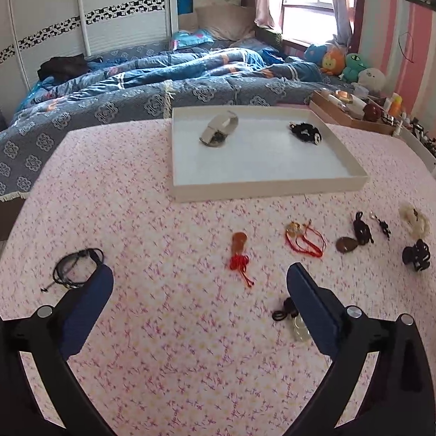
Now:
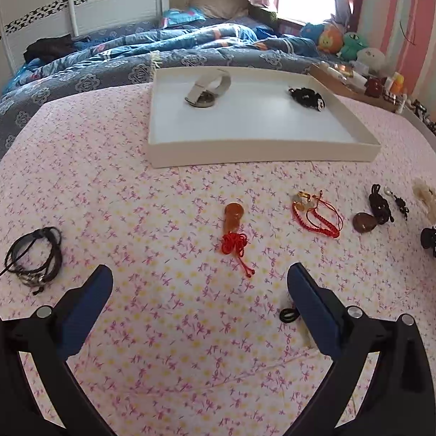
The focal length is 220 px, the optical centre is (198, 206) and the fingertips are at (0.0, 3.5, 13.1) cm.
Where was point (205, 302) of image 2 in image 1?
[217, 305]
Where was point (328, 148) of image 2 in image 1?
[319, 183]
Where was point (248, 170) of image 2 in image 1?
[252, 204]
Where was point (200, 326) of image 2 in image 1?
[213, 322]
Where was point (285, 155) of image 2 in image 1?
[283, 190]
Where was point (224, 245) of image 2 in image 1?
[231, 264]
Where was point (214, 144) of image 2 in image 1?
[225, 185]
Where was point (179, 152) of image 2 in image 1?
[198, 191]
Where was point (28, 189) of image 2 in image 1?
[67, 214]
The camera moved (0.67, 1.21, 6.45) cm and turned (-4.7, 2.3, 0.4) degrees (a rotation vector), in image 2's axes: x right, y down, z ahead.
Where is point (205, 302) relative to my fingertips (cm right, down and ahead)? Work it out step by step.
Match in image 1: (217, 305)
Lens distortion: too large to triangulate
Estimated depth ~ 15.5 cm
Right of the camera ~ 0.6 cm
Down from the camera ~ 7.2 cm
Offset = (right, down, depth) - fingertips = (0.6, 7.2, 15.5) - (0.0, 3.5, 13.1) = (0.6, 3.7, 2.4) cm
Is that point where the fingertips would close? no
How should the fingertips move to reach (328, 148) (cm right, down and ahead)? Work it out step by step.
Match in image 1: (319, 183)
Lens distortion: too large to triangulate
Estimated depth ~ 23.1 cm
Right of the camera ~ 16.2 cm
Down from the camera ~ -7.2 cm
Offset = (right, down, depth) - fingertips = (16.2, -7.2, 23.1) - (0.0, 3.5, 13.1) = (16.2, -10.7, 10.0) cm
Is that point where the fingertips would close? no
